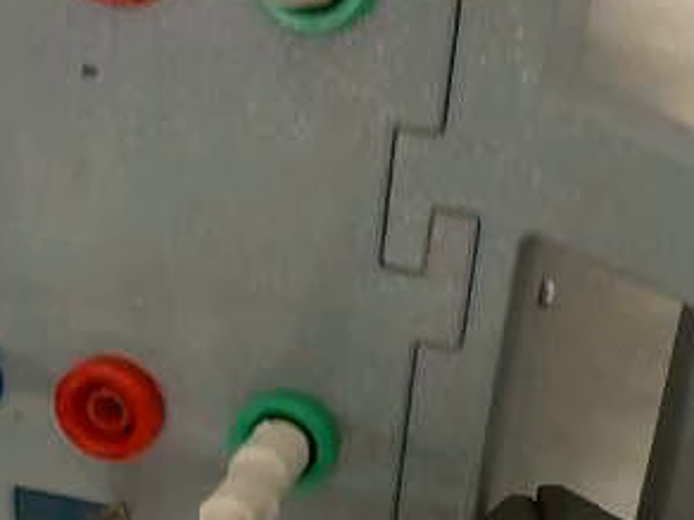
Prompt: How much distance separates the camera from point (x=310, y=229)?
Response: 120 mm

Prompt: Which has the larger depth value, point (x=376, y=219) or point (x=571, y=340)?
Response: Point (x=571, y=340)

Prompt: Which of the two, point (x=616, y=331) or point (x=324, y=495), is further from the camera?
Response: Point (x=616, y=331)

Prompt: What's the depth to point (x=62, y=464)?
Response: 138 mm

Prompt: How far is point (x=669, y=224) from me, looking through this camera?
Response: 109 mm

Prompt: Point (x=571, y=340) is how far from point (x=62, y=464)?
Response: 107 mm

